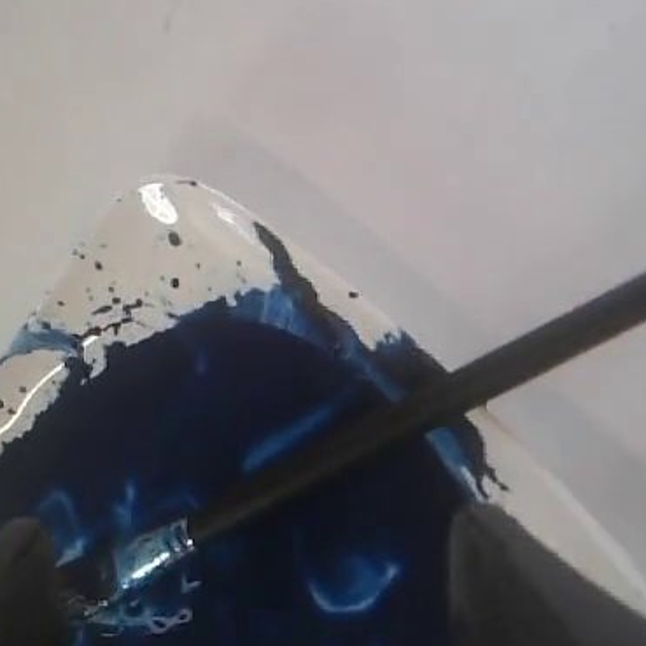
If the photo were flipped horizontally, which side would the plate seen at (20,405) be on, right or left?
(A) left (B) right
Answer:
B
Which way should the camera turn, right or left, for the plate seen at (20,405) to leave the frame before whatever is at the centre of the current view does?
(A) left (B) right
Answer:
B
